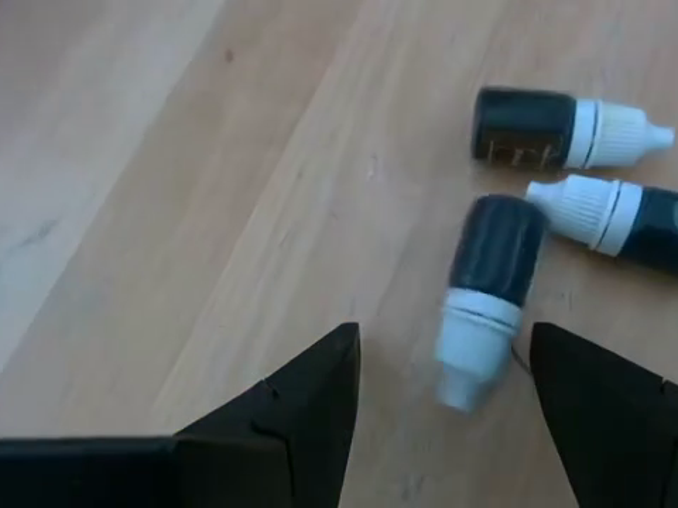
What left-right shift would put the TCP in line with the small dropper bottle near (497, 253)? 11 mm to the right or so.
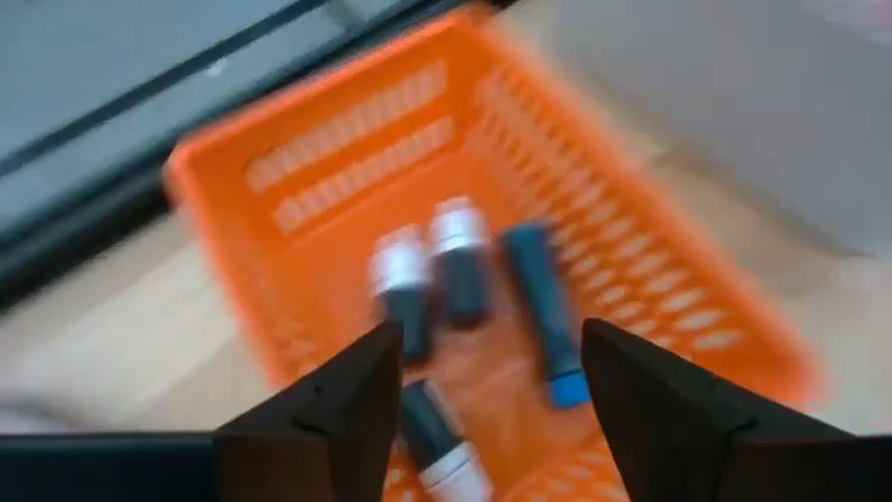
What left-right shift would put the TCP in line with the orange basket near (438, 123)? 15 mm to the left or so.
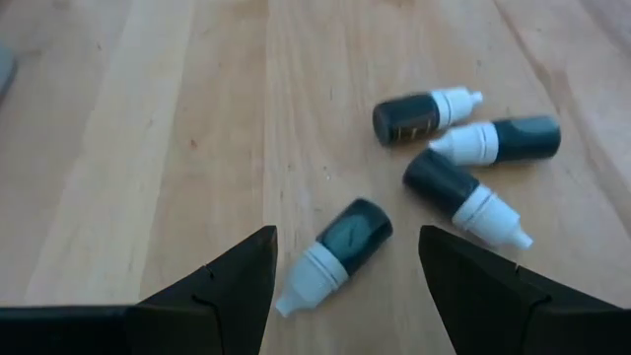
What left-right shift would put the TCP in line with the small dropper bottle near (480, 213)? 48 mm to the right or so.
